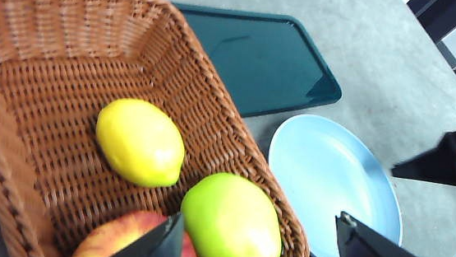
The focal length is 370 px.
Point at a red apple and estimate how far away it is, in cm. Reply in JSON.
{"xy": [118, 233], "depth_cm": 21.9}
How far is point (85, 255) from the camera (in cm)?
20.8
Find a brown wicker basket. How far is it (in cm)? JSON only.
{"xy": [76, 48], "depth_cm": 33.8}
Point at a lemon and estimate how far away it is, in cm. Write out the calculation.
Position in the image: (140, 141)
Edges: (140, 100), (140, 185)
Size in the image = 185 − 100 = 85 px
Actual size ≈ 6.8 cm
Distance from the camera = focal length × actual size / size in the image = 370 × 6.8 / 85 = 29.6 cm
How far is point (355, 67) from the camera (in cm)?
65.9
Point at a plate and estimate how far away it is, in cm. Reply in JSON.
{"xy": [329, 174], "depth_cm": 47.4}
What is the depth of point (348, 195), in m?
0.475
